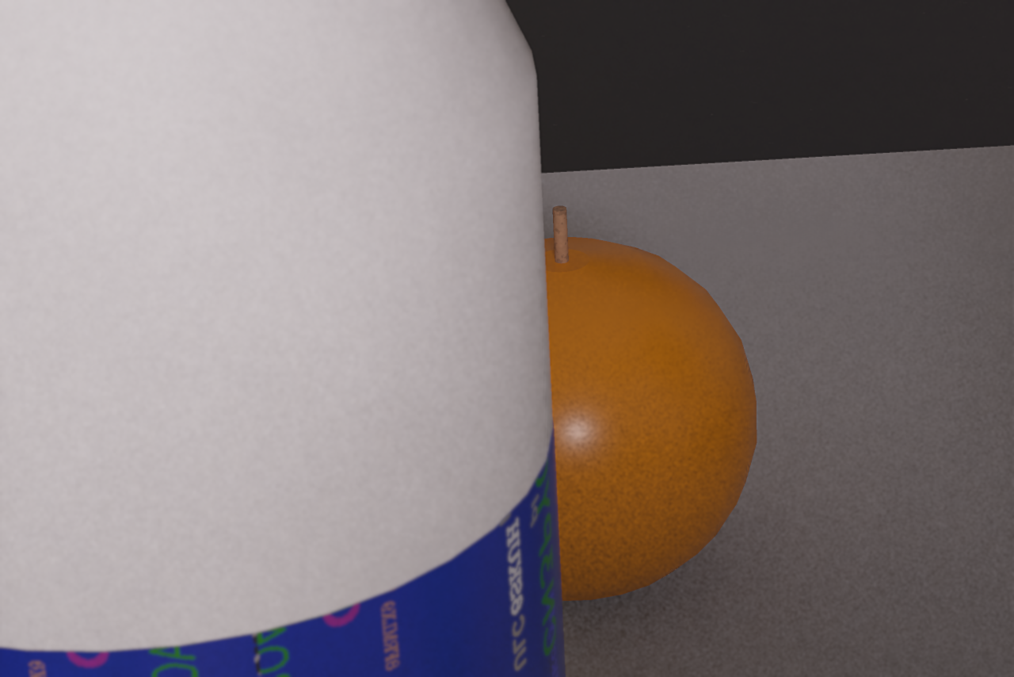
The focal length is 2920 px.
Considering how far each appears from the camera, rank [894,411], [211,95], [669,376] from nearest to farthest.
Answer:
1. [211,95]
2. [669,376]
3. [894,411]

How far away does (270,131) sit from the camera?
0.771ft

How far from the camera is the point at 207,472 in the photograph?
0.793ft

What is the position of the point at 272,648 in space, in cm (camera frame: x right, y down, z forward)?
(-2.0, 2.7, 25.1)

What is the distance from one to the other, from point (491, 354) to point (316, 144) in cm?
3.0

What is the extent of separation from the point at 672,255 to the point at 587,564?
17.3 cm

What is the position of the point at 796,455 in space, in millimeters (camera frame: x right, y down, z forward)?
(58, 23, 585)

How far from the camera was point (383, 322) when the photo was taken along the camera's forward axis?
0.244 m

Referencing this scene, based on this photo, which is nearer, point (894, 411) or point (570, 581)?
point (570, 581)

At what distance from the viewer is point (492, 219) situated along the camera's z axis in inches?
9.96

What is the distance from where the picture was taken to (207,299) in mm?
235

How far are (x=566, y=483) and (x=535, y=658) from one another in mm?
227

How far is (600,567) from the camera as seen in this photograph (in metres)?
0.514

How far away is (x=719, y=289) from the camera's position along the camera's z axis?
656 millimetres

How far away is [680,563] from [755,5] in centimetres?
238.4

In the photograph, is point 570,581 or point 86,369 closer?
point 86,369

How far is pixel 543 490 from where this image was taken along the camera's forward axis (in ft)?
0.899

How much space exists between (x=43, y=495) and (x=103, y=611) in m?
0.012

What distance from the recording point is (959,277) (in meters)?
0.656

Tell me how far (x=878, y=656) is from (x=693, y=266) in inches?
6.65

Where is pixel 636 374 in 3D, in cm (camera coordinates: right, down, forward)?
(2.2, 0.6, 50.5)

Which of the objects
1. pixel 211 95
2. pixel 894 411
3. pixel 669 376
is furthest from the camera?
pixel 894 411
